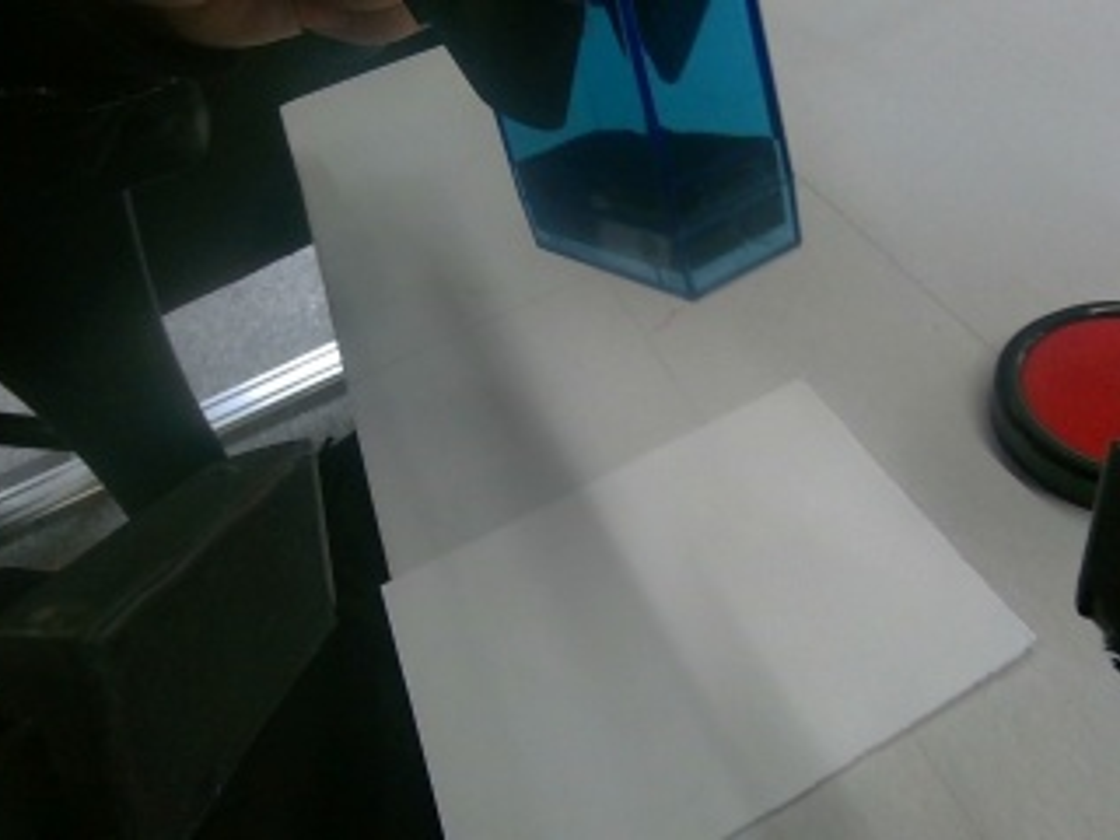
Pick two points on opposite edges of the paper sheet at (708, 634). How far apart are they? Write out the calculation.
Physical size ≈ 14.3 cm
Edges: (432, 771), (928, 526)
Size in the image = √((928 − 432)² + (771 − 526)²) = 553 px
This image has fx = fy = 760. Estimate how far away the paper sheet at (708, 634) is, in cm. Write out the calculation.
Depth = focal length × physical size / size in the image = 760 × 14.3 / 553 = 19.7 cm
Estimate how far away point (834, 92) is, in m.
0.34
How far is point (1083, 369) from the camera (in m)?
0.21
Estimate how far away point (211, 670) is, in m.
0.06
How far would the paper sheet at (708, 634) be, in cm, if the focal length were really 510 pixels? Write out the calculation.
Depth = focal length × physical size / size in the image = 510 × 14.3 / 553 = 13.2 cm
